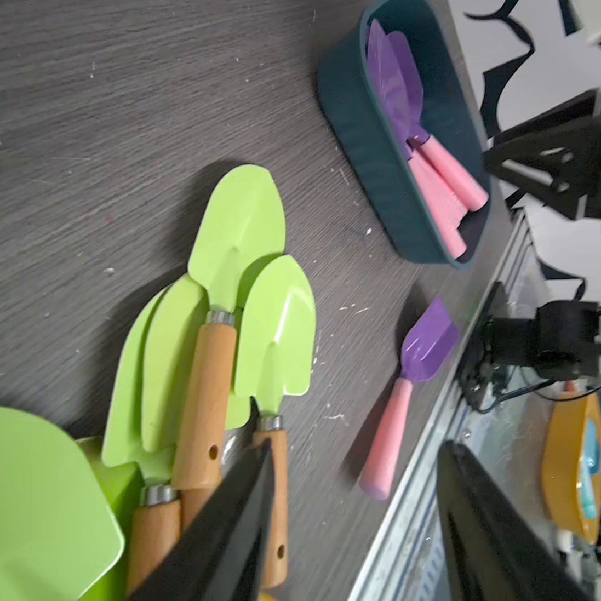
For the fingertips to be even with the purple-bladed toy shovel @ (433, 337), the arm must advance 27 cm.
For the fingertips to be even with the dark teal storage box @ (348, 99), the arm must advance 26 cm.
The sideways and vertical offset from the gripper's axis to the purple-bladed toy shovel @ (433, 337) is 9 cm right and 17 cm down.
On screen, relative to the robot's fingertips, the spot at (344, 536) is lower.
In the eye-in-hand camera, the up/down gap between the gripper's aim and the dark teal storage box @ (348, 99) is 6 cm up.
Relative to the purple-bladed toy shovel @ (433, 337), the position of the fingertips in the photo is lower.
